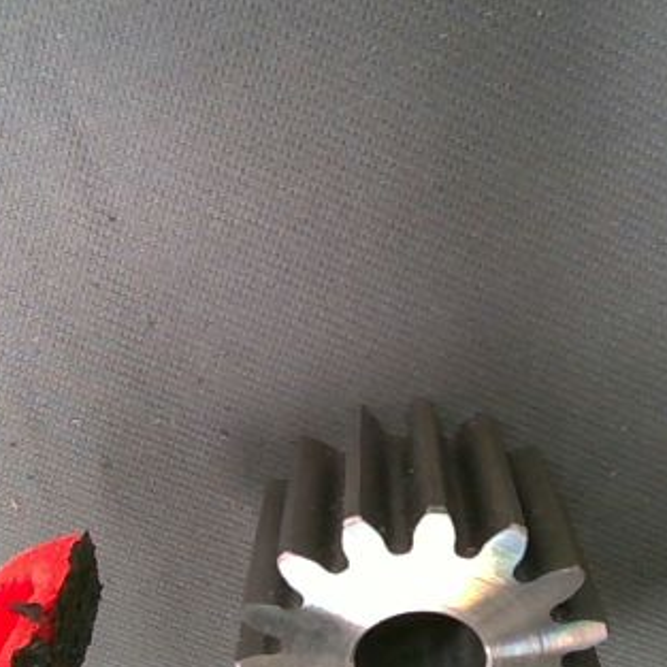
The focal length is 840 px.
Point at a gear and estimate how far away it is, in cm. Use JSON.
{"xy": [423, 591], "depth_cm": 8.8}
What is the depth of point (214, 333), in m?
0.106
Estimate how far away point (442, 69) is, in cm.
9.1
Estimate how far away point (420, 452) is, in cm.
9.9
